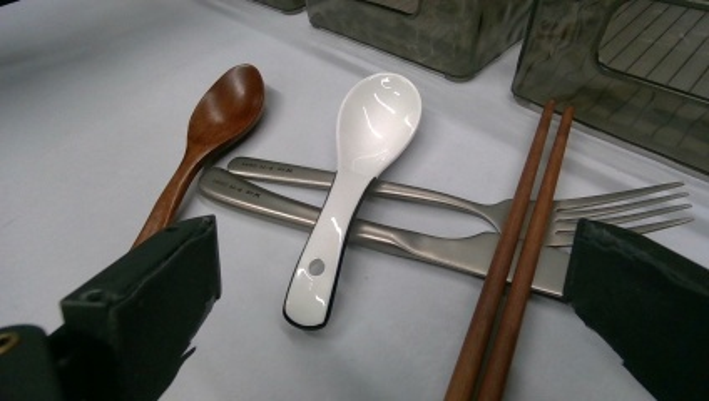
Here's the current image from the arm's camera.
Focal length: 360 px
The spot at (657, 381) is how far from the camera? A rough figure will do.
65 millimetres.
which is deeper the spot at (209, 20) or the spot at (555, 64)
The spot at (209, 20).
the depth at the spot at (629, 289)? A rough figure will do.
69 millimetres.
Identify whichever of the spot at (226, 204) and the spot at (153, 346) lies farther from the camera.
The spot at (226, 204).
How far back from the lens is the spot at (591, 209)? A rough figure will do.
146 millimetres.
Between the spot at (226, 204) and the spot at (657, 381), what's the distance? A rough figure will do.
158 millimetres.
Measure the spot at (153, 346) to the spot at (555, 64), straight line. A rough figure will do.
192 millimetres.
